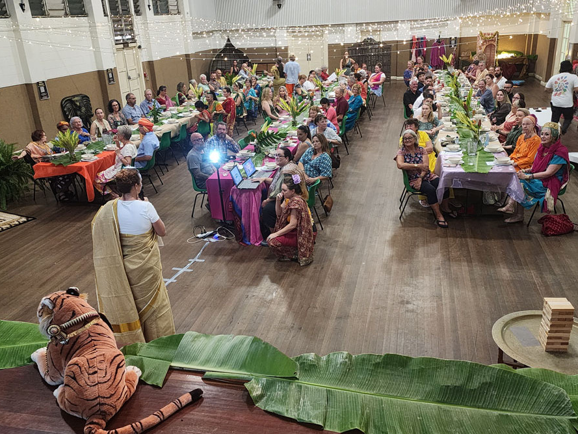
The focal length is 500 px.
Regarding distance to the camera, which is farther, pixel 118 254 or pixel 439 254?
pixel 439 254

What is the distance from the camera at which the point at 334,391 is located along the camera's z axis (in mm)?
1942

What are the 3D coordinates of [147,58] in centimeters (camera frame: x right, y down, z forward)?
(-402, -448, 1413)

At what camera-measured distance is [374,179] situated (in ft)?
25.4

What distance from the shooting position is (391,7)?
18041 millimetres

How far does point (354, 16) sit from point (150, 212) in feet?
56.6

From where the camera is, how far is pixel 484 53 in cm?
1701

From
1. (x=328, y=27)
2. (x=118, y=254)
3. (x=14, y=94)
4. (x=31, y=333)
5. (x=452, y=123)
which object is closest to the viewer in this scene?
(x=31, y=333)

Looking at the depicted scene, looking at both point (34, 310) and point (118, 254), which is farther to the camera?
point (34, 310)

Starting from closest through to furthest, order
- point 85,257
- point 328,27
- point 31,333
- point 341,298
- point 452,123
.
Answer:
point 31,333, point 341,298, point 85,257, point 452,123, point 328,27

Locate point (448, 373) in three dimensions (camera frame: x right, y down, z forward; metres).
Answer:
(0.61, 0.59, 1.89)

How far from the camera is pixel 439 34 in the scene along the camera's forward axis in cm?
1822

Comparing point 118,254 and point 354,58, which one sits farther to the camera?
point 354,58

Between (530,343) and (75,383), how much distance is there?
2.40 metres

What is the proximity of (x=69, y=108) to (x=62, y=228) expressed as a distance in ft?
17.3

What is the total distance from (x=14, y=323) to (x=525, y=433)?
8.04ft

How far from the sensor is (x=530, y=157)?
5.92m

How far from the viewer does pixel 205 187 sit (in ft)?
20.9

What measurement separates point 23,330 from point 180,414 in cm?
119

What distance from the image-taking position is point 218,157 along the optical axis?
20.1 feet

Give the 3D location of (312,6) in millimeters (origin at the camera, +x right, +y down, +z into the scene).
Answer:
(866, -7787, 18386)

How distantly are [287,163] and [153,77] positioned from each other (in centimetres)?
1023

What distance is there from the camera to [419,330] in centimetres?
400
